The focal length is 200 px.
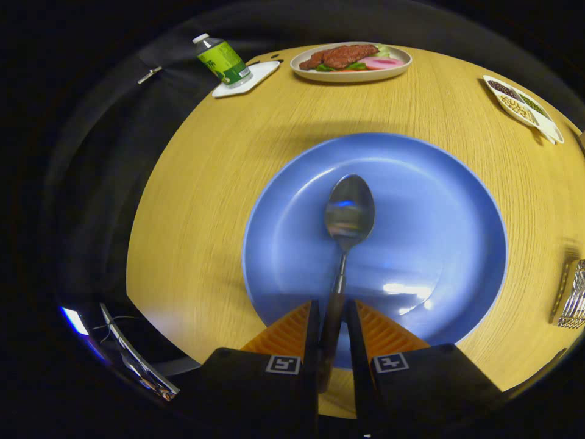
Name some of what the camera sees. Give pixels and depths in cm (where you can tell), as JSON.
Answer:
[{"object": "white coaster", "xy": [262, 74]}, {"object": "large round blue plate", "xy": [439, 201], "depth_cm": 12.8}, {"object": "round wooden table", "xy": [201, 201], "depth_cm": 23.4}, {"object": "shiny metal spoon", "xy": [348, 213], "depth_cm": 13.9}]

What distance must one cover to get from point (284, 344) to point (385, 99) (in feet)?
0.943

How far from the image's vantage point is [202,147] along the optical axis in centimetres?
27.3

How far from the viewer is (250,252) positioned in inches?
6.24

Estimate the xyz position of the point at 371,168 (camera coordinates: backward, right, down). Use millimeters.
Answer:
(-157, 66, -51)

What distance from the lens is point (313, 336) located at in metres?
0.089

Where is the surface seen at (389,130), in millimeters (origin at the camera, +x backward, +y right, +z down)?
(-171, 95, -109)

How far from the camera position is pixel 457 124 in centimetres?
14.3

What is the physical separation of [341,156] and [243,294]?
0.567 feet

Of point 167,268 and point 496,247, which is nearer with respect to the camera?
point 496,247

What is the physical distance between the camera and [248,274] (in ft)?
0.492

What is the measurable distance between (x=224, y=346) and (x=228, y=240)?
139 mm

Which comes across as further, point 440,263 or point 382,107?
point 382,107

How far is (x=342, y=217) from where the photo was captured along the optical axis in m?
0.141

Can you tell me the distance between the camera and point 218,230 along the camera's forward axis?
21.0 cm

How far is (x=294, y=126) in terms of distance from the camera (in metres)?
0.216

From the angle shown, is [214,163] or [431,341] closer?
[431,341]

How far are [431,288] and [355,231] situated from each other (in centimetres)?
7.9
